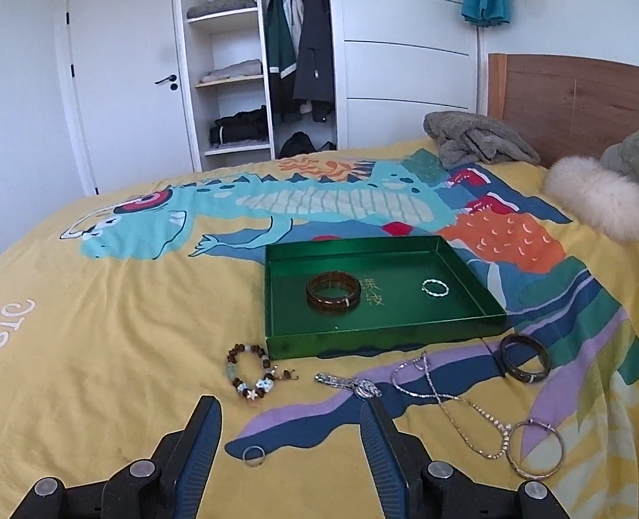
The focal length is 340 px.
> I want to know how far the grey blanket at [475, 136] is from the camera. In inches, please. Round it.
33 in
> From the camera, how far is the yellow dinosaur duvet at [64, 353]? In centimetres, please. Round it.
36 cm
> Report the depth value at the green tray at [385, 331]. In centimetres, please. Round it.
36 cm
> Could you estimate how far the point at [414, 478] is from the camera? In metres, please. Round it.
0.07 m
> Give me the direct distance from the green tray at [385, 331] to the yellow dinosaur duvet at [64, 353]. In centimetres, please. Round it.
43 cm
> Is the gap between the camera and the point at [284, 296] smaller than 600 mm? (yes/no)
Yes
